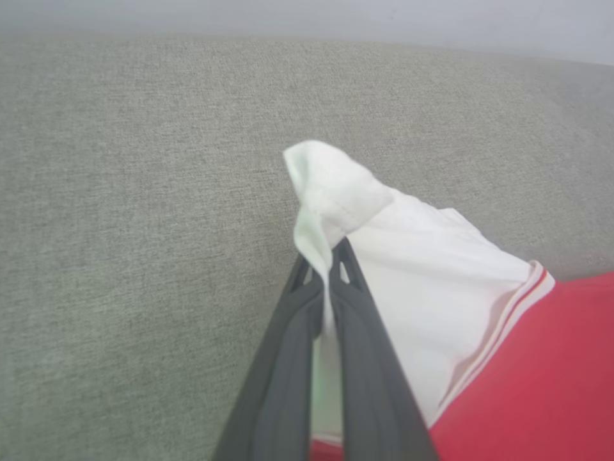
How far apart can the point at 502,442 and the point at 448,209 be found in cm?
13.3

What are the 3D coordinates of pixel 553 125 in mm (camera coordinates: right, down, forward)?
(242, -103, 277)

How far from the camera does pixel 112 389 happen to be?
0.134 meters

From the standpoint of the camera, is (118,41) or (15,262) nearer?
(15,262)

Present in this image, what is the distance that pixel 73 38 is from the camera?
218 millimetres

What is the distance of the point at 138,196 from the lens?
0.171 metres

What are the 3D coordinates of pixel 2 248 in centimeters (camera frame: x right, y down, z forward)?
(-13.8, 0.8, 14.9)

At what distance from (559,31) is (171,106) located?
1.997 ft

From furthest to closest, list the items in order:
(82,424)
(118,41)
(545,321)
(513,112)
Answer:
1. (513,112)
2. (118,41)
3. (545,321)
4. (82,424)

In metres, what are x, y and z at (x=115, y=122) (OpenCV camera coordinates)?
(-0.112, -0.063, 0.189)

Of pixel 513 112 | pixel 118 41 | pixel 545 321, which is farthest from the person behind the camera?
pixel 513 112

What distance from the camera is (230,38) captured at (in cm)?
24.8

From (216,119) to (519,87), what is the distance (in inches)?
12.03

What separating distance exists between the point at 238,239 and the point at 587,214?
0.273 meters

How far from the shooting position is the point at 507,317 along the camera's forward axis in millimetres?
170

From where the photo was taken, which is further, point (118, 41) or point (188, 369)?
point (118, 41)

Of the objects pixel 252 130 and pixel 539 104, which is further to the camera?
pixel 539 104

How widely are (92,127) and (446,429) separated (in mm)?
246

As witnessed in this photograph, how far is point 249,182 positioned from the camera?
18.6 cm

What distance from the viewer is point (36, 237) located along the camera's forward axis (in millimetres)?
153

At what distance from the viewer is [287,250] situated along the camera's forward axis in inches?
6.77

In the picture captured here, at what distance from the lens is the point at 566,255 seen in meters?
0.208

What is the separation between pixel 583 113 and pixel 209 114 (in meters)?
0.382
